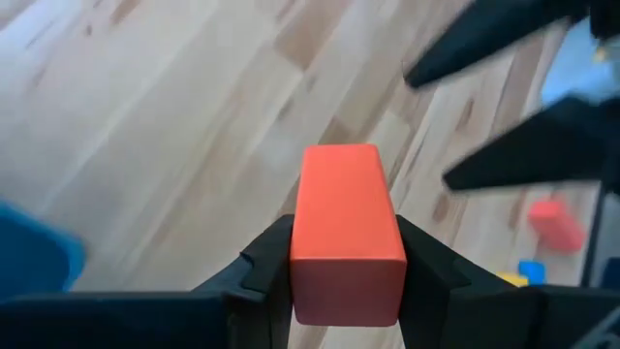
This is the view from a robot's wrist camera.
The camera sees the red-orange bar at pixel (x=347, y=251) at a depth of 7.9 centimetres.
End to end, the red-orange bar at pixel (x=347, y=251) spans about 6.2 centimetres.
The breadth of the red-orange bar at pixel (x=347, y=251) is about 2.8 centimetres.
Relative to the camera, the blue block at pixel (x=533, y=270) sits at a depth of 35.7 centimetres.
